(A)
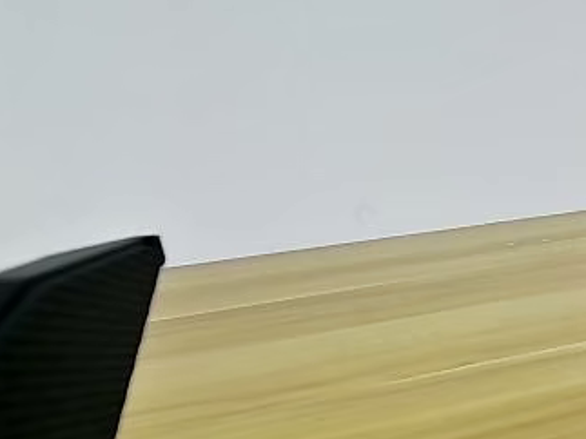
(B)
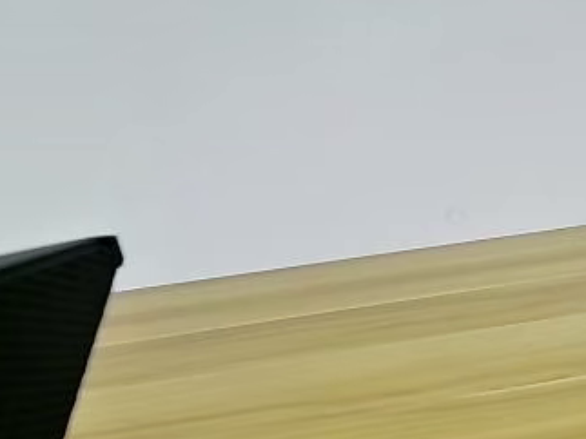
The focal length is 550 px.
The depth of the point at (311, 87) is 61.7 cm.
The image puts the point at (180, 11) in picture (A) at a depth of 60.6 cm.
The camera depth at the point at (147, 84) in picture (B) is 61.7 cm.
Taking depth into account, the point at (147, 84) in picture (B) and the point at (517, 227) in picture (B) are 46.4 cm apart.
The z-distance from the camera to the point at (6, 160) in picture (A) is 60.9 cm.
